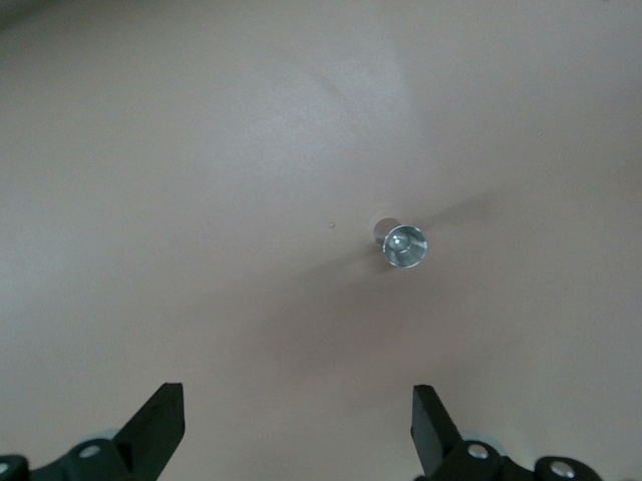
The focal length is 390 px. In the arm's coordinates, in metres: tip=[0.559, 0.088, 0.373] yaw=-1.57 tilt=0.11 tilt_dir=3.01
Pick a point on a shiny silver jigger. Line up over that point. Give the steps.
Shiny silver jigger: pixel (404, 245)
Going straight down, the gripper lands at: (320, 236)
Gap right in the image ≈ 0.098 m
Gap up in the image ≈ 0.005 m (as if seen from straight overhead; perspective puts the point's pixel below the landing spot)
Image right, in the arm's axes = (cos(yaw), sin(yaw)) = (cos(-1.57), sin(-1.57)) = (0.001, -1.000)
Image up, in the arm's axes = (-sin(yaw), cos(yaw)) = (1.000, 0.001)
Move = gap right · image right + gap up · image up = 0.098 · (0.001, -1.000) + 0.005 · (1.000, 0.001) = (0.005, -0.098) m
Target = tip + move = (0.559, 0.088) + (0.005, -0.098) = (0.564, -0.010) m
Length of the move = √(0.005² + (-0.098)²) = 0.098 m
Lined up to begin with (within 0.02 m)? 0.098 ≥ 0.02, so no
